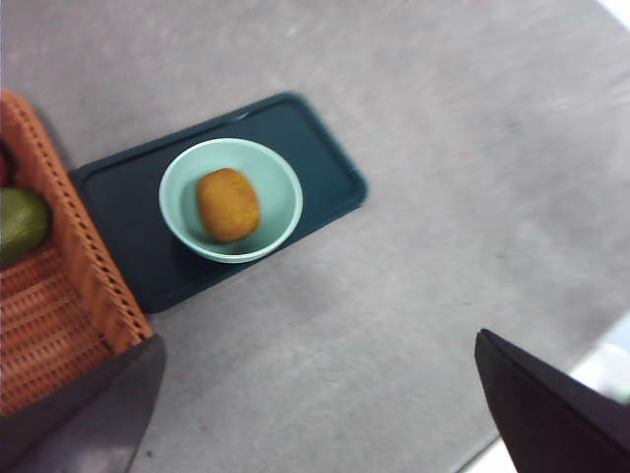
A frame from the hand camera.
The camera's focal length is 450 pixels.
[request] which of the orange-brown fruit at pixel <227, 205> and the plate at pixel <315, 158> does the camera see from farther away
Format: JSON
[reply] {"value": "plate"}
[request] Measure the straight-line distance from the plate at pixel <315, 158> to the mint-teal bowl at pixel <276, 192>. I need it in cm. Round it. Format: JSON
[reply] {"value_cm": 9}
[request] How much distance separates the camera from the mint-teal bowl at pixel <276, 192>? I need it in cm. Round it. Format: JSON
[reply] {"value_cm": 43}
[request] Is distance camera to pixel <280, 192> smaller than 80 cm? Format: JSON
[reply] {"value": true}
